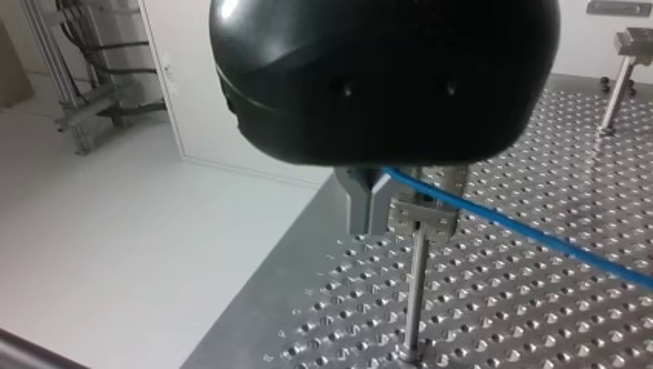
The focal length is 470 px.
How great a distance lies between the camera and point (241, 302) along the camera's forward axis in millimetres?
343

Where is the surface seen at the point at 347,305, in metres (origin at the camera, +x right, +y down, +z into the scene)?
(0.012, 0.080, 0.336)

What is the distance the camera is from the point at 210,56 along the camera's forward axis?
1.495 metres

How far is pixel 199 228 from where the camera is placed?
1494 millimetres

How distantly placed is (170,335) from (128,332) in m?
0.111

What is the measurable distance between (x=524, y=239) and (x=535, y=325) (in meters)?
0.088

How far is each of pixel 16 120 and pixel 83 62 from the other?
1.874 ft

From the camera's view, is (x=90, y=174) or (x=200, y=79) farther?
(x=90, y=174)

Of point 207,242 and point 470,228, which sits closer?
point 470,228

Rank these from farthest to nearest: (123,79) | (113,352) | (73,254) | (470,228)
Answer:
(123,79)
(73,254)
(113,352)
(470,228)

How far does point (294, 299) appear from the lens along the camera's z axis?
34.3 centimetres

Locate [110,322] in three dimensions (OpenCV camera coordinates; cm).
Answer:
(-56.6, 32.9, 121.0)

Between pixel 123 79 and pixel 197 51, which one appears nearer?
pixel 197 51

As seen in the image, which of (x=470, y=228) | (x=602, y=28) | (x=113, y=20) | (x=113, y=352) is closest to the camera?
(x=470, y=228)

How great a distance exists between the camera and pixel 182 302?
125.0cm

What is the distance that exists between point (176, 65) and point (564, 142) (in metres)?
1.360

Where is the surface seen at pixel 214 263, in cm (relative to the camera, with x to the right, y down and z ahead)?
(-33.6, 20.1, 136.2)

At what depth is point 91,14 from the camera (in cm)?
179.8

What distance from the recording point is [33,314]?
1246mm

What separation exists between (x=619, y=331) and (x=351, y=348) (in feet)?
0.582

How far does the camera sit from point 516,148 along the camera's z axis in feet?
1.647

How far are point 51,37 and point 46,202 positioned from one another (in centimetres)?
59.2

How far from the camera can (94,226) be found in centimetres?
152.4
